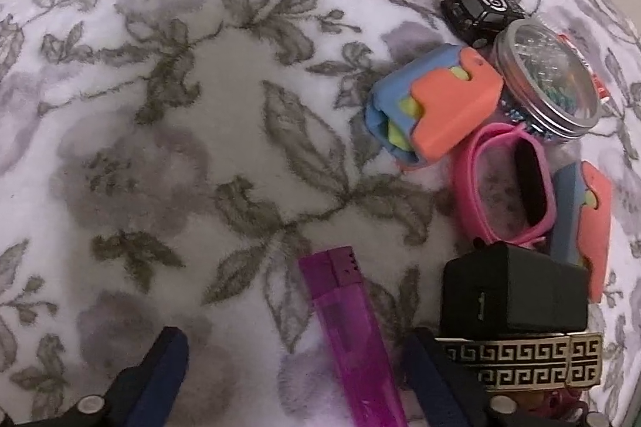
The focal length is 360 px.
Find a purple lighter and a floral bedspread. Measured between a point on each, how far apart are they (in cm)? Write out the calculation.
Purple lighter: at (331, 274), depth ~ 12.4 cm
Floral bedspread: at (100, 131), depth ~ 13.9 cm
Difference in the image plane ~ 11.6 cm
Depth difference = 13.9 - 12.4 = 1.5 cm
Straight-line distance = sqrt(difference in the image plane**2 + depth difference**2) = sqrt(11.6**2 + 1.5**2) = 11.7 cm
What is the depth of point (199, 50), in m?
0.151
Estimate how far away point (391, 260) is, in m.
0.138
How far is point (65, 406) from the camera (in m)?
0.115
